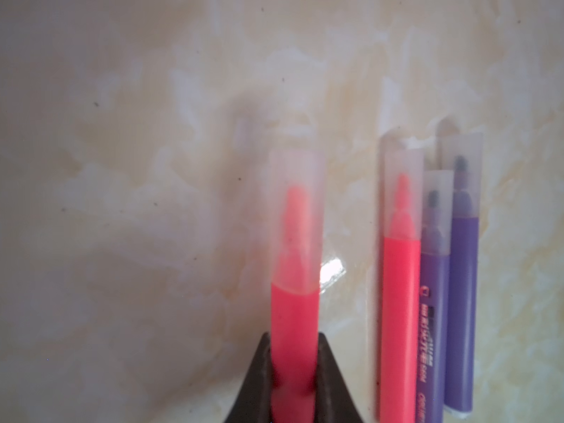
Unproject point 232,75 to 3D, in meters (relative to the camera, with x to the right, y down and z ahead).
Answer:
(-0.018, -0.047, 0.088)

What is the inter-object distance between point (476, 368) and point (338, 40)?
183mm

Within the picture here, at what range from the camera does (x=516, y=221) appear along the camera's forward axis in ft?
0.433

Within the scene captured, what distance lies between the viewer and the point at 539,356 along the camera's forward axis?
14.9 centimetres

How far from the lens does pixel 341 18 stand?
0.313ft

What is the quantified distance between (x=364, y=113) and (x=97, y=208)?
10.7 cm

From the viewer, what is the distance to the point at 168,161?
0.086m

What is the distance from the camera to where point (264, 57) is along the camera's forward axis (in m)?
0.090

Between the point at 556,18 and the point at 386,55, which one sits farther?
the point at 556,18

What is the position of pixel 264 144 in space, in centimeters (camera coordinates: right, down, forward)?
(-0.7, -2.5, 9.3)

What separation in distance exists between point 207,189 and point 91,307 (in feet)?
0.178

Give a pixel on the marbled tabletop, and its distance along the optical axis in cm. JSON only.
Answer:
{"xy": [109, 183], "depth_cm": 8.2}

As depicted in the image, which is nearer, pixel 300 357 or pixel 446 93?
pixel 300 357

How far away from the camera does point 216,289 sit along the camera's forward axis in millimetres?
95

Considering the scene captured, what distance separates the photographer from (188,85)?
0.279 feet

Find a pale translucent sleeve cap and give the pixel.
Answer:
[297,219]

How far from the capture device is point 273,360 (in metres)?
0.071

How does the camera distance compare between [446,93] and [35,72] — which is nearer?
[35,72]

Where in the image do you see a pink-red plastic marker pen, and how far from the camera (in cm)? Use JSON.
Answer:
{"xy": [295, 319], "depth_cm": 6.7}

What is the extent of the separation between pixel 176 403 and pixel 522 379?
207 millimetres
